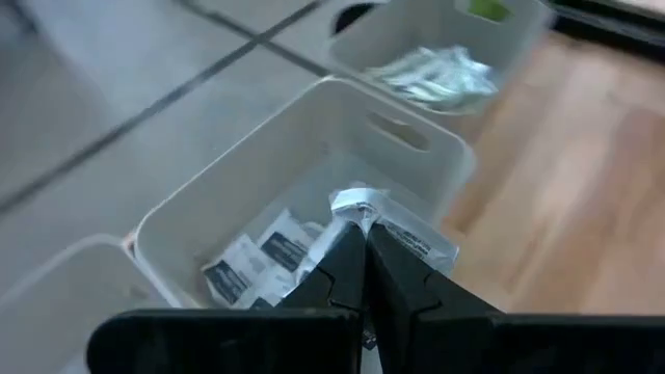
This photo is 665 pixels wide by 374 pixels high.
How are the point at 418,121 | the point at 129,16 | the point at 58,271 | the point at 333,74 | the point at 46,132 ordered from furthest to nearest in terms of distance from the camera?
the point at 129,16 → the point at 46,132 → the point at 333,74 → the point at 418,121 → the point at 58,271

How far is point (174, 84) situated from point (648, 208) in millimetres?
1923

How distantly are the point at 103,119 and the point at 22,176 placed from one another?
1.322 feet

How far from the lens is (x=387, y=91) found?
257 mm

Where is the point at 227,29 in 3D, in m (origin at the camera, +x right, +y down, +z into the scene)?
(-0.652, -0.973, 2.028)

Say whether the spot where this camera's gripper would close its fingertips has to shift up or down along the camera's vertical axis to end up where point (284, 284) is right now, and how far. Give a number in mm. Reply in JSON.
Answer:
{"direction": "down", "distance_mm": 48}

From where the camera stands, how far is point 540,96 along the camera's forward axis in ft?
1.192

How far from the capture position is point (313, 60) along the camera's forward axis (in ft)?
5.893

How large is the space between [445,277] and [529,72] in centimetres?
40.5

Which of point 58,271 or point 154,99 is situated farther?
point 154,99

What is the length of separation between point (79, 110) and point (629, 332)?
2136 mm

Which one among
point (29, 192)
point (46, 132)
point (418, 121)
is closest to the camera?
point (418, 121)

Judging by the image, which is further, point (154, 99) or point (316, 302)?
point (154, 99)

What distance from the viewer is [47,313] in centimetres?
20.1

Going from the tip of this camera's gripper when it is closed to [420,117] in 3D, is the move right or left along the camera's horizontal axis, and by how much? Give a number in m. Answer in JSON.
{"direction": "right", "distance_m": 0.051}

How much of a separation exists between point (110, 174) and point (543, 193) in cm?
160.1

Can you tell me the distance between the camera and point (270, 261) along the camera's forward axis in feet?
0.864

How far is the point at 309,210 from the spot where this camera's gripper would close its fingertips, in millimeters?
185

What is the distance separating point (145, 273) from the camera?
18.3cm

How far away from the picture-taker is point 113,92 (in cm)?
174.1

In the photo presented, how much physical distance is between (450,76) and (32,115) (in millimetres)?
2119

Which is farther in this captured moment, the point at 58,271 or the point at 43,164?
the point at 43,164

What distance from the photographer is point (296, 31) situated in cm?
196.7

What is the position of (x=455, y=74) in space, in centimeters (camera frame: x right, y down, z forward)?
(11.8, -11.3, 32.6)

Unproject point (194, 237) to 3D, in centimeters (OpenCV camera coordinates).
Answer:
(-10.2, 3.5, 24.5)

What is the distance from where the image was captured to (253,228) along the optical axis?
0.283m

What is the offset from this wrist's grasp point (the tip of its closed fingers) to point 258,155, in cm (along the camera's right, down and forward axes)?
(-6.8, -4.6, 14.8)
